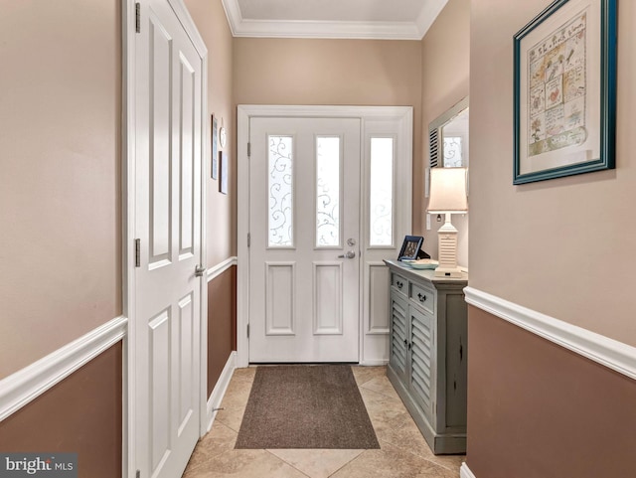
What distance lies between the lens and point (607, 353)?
36.4 inches

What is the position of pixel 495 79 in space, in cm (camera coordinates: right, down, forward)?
(68, -61, 148)

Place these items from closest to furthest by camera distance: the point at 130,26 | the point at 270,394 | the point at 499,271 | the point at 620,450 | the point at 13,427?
the point at 13,427 → the point at 620,450 → the point at 130,26 → the point at 499,271 → the point at 270,394

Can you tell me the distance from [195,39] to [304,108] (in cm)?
132

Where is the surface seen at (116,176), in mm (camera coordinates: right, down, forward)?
(-598, -186, 1141)

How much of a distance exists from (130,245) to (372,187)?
231 cm

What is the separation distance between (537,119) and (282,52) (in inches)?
96.7

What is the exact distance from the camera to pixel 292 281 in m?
3.21

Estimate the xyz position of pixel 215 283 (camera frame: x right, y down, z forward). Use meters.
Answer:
(-0.67, 0.29, 2.50)

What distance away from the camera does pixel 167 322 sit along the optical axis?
1585 millimetres

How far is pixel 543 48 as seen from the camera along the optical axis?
117 cm

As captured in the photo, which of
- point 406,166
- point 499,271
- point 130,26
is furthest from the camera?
point 406,166

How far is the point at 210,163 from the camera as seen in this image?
233 centimetres

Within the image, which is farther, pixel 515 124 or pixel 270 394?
pixel 270 394

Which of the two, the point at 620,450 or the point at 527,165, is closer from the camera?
the point at 620,450

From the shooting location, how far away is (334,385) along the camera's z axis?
2.81 m

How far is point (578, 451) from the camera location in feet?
3.43

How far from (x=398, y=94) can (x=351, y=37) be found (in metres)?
0.61

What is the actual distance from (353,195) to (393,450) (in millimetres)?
1883

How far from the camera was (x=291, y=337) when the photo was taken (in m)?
3.22

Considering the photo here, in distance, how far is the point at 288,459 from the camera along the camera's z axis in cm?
193

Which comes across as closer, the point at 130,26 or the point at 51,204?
the point at 51,204

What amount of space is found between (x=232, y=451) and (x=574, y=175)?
195 centimetres
